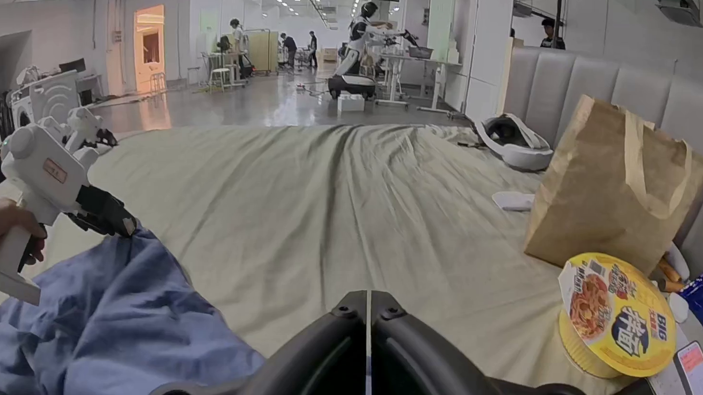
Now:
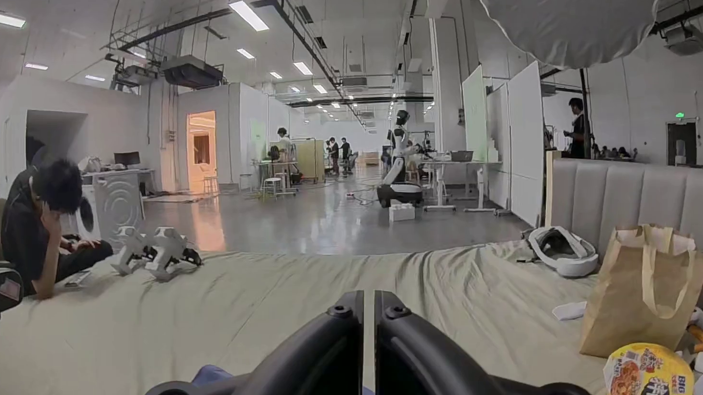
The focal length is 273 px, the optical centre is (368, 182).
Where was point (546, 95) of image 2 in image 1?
[520, 13]
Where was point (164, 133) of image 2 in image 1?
[111, 34]
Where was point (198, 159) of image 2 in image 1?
[147, 59]
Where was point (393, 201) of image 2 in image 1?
[343, 92]
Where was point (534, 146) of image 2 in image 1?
[497, 54]
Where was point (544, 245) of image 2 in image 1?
[492, 133]
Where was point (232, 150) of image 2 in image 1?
[181, 44]
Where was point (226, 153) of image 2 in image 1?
[174, 49]
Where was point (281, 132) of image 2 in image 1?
[234, 23]
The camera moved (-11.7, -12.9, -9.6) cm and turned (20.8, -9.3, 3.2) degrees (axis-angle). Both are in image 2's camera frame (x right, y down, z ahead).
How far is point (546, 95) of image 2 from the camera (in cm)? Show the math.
Same point in image 1: (520, 13)
Lens distortion: too large to triangulate
Depth by eye ≈ 714.6 cm
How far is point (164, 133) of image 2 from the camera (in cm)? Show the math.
Same point in image 1: (111, 34)
Lens distortion: too large to triangulate
Depth by eye ≈ 596.2 cm
